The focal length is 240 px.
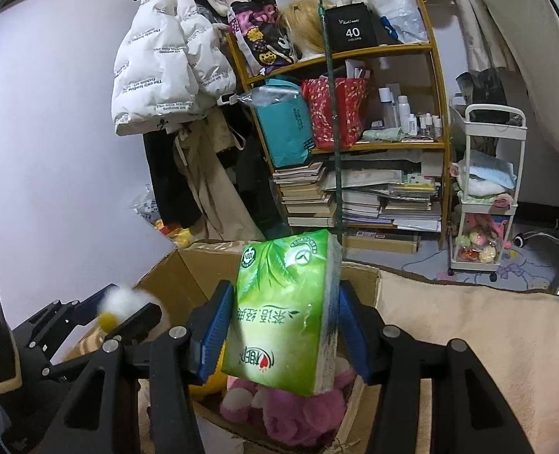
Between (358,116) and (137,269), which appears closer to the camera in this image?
(358,116)

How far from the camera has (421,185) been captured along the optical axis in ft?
2.41

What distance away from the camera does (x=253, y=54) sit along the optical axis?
2.243ft

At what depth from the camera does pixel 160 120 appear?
2.261 ft

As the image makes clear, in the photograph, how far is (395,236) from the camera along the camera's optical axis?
2.921ft

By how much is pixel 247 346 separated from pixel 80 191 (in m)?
1.16

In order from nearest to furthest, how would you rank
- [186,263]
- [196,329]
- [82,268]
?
[196,329] → [186,263] → [82,268]

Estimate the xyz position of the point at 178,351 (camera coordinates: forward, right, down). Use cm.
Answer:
(6.6, -3.3, 4.1)

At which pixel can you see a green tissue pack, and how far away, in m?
(285, 308), 0.102 m

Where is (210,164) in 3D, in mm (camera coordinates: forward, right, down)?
(950, -290, -262)

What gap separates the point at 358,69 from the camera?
61.8 cm

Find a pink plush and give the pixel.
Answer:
(285, 412)

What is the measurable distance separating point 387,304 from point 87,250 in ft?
3.95

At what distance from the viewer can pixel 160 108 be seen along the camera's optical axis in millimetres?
586

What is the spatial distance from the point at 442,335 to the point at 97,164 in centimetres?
128.7

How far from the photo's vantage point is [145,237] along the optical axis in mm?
1100

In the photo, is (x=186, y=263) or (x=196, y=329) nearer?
(x=196, y=329)

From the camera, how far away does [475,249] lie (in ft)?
2.06

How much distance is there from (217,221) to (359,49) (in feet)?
3.03
